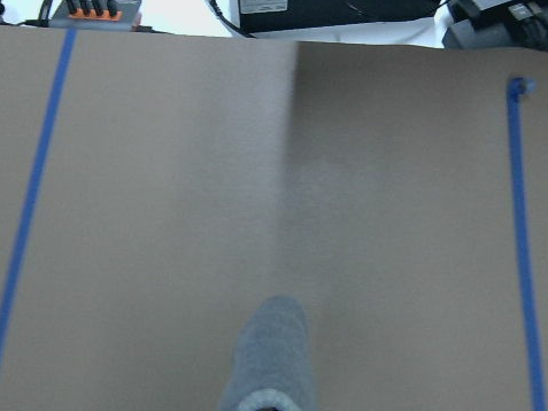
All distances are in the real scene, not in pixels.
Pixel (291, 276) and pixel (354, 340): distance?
approx. 67 mm

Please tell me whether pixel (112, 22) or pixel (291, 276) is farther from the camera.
pixel (112, 22)

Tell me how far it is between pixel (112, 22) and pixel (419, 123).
approx. 353 mm

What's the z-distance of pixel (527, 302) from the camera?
approx. 409 mm

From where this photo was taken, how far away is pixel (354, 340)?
approx. 399 mm

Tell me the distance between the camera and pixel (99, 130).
approx. 456 mm

